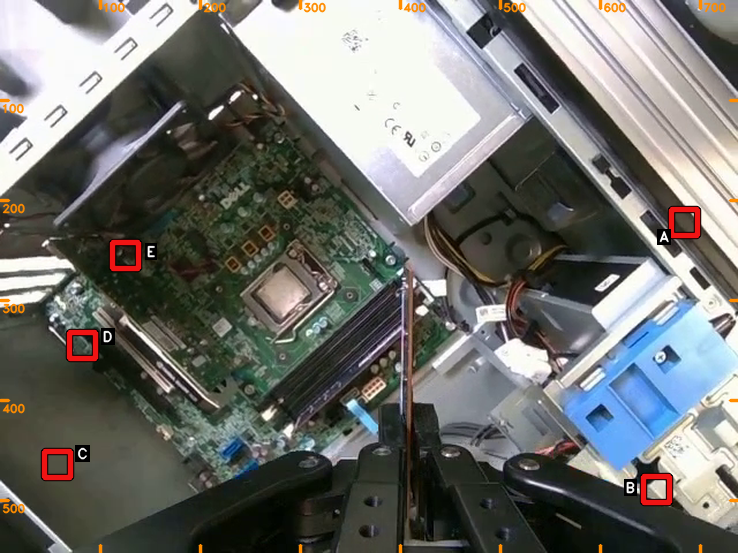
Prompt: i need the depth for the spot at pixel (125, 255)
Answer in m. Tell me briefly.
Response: It's roughly 0.365 metres from the lens.

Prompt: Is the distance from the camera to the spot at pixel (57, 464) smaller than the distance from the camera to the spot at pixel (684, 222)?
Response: no

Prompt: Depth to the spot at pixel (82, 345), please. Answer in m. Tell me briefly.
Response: 0.370 metres.

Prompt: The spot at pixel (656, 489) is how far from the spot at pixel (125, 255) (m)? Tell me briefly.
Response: Approximately 0.390 metres.

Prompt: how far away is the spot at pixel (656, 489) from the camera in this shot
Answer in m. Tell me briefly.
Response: It's about 0.228 metres away.

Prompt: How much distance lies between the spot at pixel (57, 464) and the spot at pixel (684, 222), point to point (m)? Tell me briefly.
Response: 0.378 metres or so.

